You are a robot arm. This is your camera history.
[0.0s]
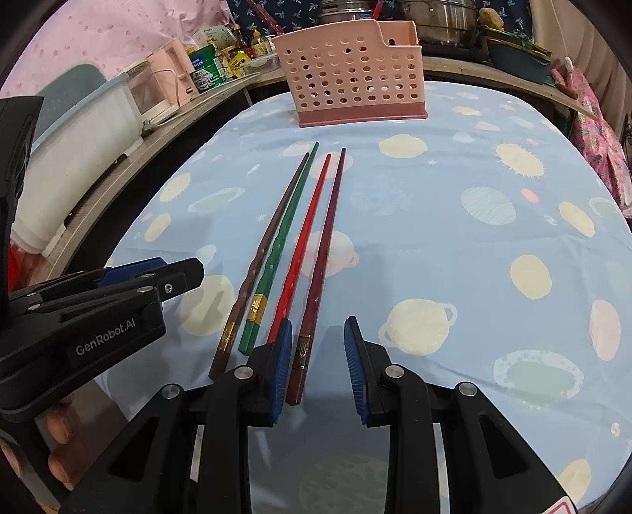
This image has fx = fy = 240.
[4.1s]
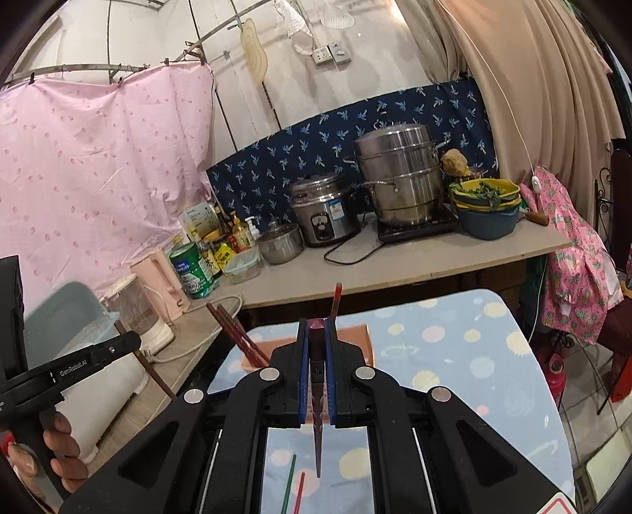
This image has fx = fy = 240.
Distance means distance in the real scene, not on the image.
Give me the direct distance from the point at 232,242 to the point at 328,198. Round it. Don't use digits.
Fifty-three centimetres.
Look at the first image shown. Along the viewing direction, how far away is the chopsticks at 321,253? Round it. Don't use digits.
Seventeen centimetres.
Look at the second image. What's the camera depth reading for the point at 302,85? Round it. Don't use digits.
One hundred centimetres.
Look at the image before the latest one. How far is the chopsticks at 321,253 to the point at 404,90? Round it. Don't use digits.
Twenty-five centimetres.
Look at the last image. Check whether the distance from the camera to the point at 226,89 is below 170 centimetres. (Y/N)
Y.
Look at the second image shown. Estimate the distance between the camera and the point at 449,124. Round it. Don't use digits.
Eighty-three centimetres.
